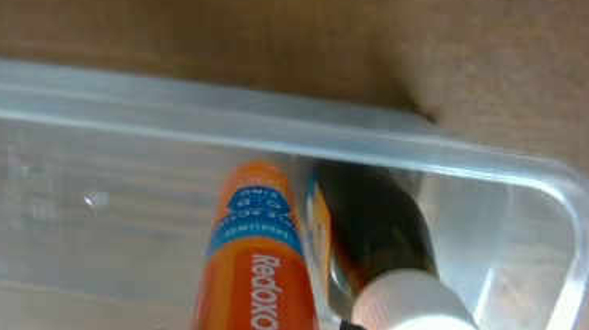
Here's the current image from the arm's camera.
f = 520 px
I want the depth gap: how far behind the spot at (257, 257) is the spot at (524, 45)?
1. 212mm
2. 109mm
3. 413mm
4. 807mm
Answer:
2
What is the depth value of the spot at (512, 308)?
1. 262mm
2. 125mm
Answer:
1
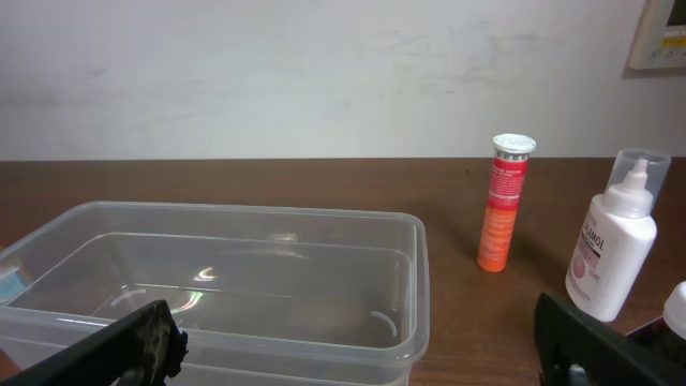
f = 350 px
I want the depth gap: how far behind the spot at (219, 246) is the spot at (94, 108)?
1. 346mm
2. 157mm
3. 1669mm
4. 760mm
Answer:
1
What is the depth value of the spot at (144, 157)?
1. 994mm
2. 500mm
3. 705mm
4. 355mm
Answer:
3
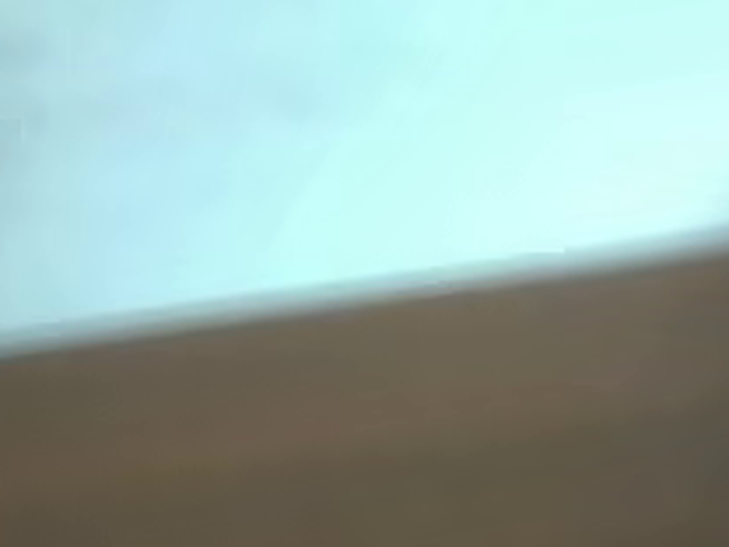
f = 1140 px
I want the depth gap: how far behind the spot at (383, 534) is the spot at (422, 212)?
1. 348mm
2. 182mm
3. 95mm
4. 667mm
Answer:
2
What is the depth value of the spot at (173, 271)?
1. 655mm
2. 1028mm
Answer:
1
